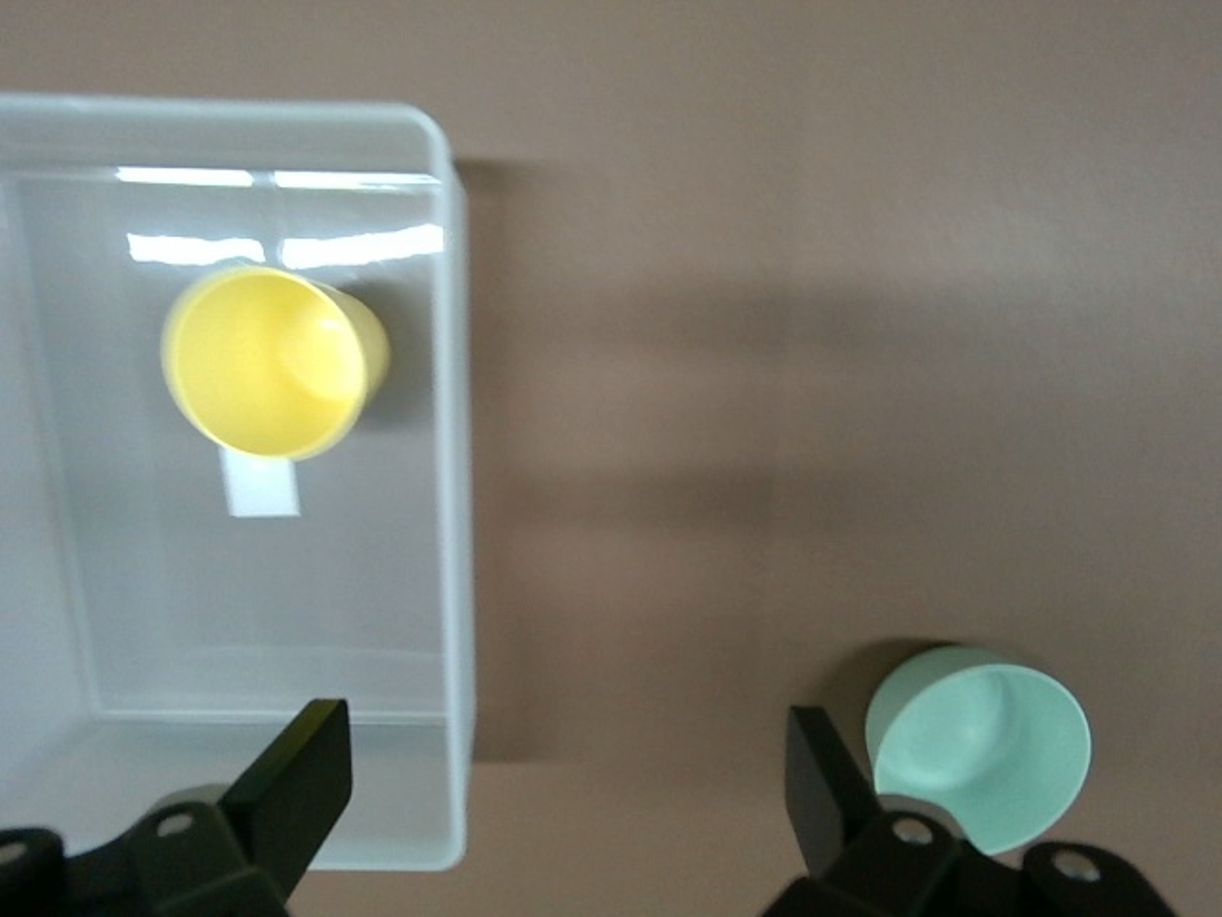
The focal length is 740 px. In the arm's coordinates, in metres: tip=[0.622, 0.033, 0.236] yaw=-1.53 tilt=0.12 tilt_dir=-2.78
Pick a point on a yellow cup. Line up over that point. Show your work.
Yellow cup: at (273, 358)
Going straight down, the gripper lands at: (580, 491)
Error right in the image ≈ -0.148 m
Error up in the image ≈ 0.076 m
Image right, in the arm's axes = (cos(yaw), sin(yaw)) = (cos(-1.53), sin(-1.53)) = (0.041, -0.999)
Image up, in the arm's axes = (-sin(yaw), cos(yaw)) = (0.999, 0.041)
Move = error right × image right + error up × image up = -0.148 × (0.041, -0.999) + 0.076 × (0.999, 0.041) = (0.070, 0.151) m
Goal = tip + move = (0.622, 0.033) + (0.070, 0.151) = (0.692, 0.184) m
Length of the move = √(0.070² + 0.151²) = 0.166 m
Lined up to begin with (within 0.02 m)? 0.166 ≥ 0.02, so no
